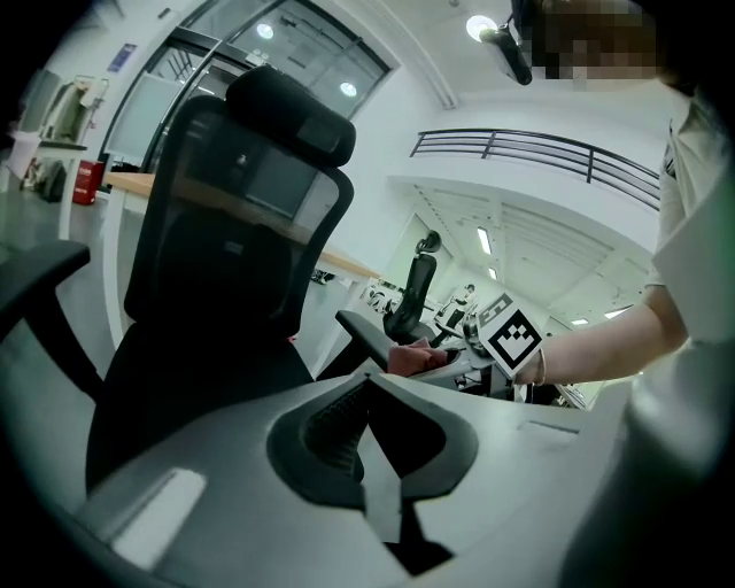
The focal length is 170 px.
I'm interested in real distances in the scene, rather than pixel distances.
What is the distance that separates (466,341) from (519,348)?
0.086 meters

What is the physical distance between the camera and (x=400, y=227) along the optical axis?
379.9 centimetres

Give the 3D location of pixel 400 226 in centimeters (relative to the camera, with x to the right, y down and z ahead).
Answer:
(74.7, -148.0, 378.9)

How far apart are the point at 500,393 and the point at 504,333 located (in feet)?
0.275

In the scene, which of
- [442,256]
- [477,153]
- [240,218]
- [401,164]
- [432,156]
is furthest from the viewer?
[442,256]

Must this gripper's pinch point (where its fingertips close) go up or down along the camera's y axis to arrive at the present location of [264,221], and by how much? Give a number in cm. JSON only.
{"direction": "up", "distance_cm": 22.4}

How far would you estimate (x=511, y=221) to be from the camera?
2.431m

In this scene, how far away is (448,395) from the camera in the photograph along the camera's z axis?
74 millimetres

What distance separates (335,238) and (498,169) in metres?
2.745

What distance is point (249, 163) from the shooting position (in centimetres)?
29.9

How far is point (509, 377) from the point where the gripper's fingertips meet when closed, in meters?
0.171

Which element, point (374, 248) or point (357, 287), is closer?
point (357, 287)

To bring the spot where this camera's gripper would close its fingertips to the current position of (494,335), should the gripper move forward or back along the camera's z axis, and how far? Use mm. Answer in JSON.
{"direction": "forward", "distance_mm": 57}

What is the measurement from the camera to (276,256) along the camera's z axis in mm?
412

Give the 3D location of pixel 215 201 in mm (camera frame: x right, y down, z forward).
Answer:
(-327, -194, 279)

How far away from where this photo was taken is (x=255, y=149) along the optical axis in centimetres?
29.3

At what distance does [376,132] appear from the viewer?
2.400 m

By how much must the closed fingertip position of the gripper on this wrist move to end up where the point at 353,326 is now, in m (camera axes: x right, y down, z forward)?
(-0.039, 0.023, 0.266)

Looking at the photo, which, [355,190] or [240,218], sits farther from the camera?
[355,190]

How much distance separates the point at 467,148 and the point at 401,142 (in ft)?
4.149

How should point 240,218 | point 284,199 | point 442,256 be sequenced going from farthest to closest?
point 442,256 → point 284,199 → point 240,218

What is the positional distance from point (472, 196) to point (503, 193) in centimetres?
94.8

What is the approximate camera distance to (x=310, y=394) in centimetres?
7.9

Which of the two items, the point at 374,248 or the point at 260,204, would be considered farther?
the point at 374,248

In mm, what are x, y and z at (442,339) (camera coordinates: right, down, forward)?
(528, 334, 1144)

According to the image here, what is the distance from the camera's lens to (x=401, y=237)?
3928 millimetres

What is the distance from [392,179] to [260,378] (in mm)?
3708
